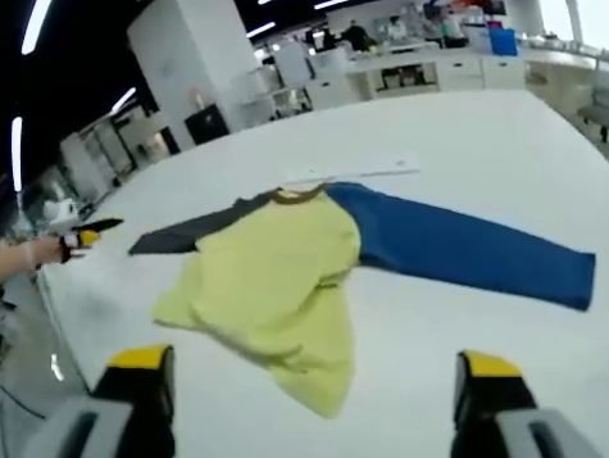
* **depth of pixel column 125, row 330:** 0.38 metres
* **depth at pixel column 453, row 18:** 3.59 metres
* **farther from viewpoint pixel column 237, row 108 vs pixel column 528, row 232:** Pixel column 237, row 108
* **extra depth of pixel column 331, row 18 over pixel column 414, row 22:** 0.72 metres
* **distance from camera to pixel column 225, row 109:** 2.61 metres
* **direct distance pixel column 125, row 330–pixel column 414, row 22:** 6.38 metres
